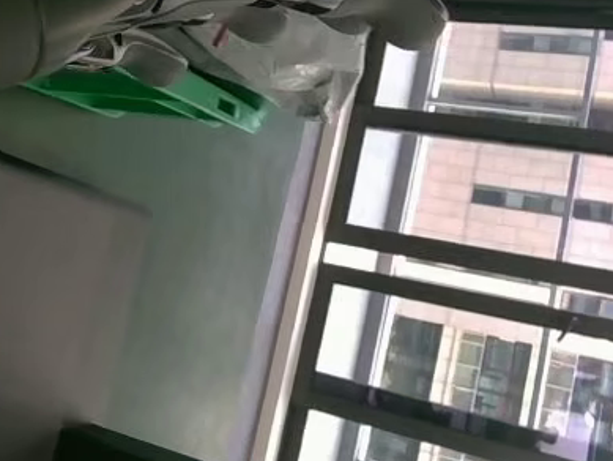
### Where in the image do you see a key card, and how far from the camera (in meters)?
I don't see the key card anywhere in the frame.

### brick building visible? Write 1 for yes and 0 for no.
1

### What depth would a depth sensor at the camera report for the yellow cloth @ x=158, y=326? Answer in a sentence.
This photo doesn't show any yellow cloth.

